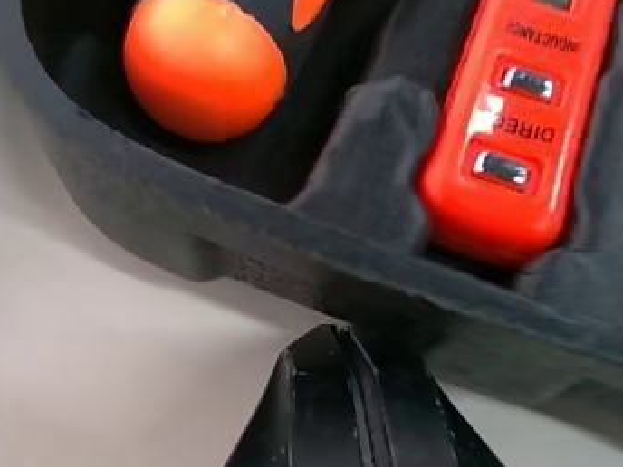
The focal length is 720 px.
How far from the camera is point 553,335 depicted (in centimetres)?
7.6

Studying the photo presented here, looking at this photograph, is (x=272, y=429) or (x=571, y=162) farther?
(x=571, y=162)

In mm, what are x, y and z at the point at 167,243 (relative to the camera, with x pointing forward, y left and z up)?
(93, 19, -1)

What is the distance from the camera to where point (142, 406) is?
0.10 metres

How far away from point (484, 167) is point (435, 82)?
0.067 feet

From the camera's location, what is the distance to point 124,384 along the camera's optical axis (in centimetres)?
9.7

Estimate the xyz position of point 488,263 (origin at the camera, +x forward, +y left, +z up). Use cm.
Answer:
(9.2, -2.2, -0.4)

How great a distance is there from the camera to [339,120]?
98 mm

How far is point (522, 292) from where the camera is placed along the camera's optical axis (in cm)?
8.6

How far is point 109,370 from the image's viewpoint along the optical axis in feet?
0.32

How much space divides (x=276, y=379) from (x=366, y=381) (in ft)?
0.03

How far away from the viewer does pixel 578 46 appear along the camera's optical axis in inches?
4.14

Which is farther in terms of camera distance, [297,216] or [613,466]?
[613,466]

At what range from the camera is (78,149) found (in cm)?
7.7

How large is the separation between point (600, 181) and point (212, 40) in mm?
52

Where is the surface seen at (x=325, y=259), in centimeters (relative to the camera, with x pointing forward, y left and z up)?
(7.8, -0.1, -0.3)

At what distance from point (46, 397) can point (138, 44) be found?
1.92 inches

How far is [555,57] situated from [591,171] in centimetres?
1.9

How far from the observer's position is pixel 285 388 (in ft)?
0.25

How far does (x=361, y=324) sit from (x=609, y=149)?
40mm

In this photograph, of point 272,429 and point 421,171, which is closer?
point 272,429
